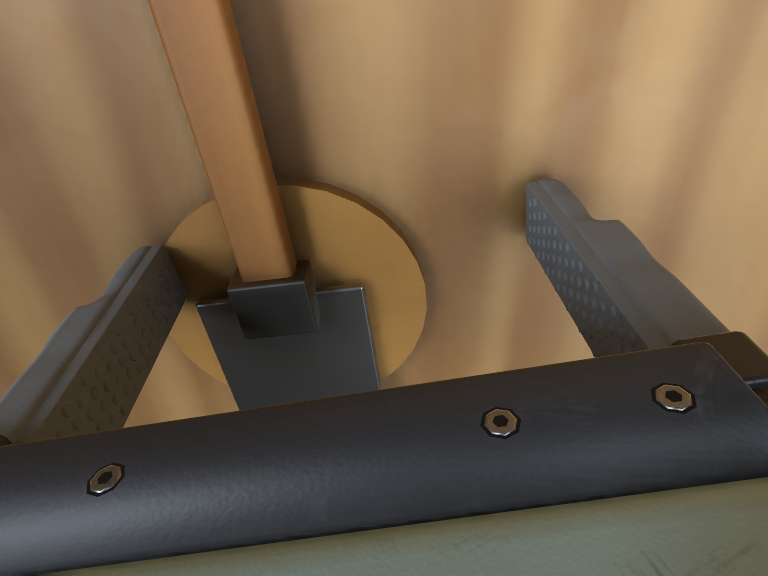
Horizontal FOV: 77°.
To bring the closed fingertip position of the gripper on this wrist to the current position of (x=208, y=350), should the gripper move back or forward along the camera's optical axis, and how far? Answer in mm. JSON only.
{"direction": "forward", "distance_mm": 22}

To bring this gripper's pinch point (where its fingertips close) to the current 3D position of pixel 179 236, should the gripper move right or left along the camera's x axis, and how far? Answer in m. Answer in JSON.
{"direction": "left", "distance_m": 0.051}

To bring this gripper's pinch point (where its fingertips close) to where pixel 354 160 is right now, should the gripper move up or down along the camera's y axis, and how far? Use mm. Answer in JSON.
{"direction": "up", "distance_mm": 23}

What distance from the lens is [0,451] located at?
0.069 metres

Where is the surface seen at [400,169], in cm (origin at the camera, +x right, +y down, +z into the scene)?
(0.5, -3.5, 14.4)

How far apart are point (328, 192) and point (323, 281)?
0.031 meters

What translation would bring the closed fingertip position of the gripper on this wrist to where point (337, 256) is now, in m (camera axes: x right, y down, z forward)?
(-0.003, 0.004, 0.001)

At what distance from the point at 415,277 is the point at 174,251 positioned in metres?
0.076

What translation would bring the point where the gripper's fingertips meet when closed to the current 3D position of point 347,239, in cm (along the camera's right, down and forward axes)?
(0.0, -0.1, -0.2)

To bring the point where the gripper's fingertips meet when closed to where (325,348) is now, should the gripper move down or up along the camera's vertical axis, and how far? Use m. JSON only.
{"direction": "down", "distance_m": 0.035}

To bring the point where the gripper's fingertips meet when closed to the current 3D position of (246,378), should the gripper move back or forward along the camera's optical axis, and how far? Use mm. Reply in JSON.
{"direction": "forward", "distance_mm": 25}

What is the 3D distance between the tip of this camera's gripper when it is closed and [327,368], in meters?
0.050

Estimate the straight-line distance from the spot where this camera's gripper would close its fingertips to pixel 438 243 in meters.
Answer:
0.030

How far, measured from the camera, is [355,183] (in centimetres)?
14.6

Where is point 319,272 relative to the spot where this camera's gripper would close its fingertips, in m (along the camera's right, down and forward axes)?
(-0.009, 0.009, 0.005)

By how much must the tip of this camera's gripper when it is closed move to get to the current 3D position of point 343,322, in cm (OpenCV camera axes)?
(-0.2, 2.6, 1.1)

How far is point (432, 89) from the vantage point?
0.131 m

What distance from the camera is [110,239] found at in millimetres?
154

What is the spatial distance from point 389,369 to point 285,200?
75 millimetres

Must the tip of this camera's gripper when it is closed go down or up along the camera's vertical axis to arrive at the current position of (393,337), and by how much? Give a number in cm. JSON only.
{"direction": "down", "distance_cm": 3.2}
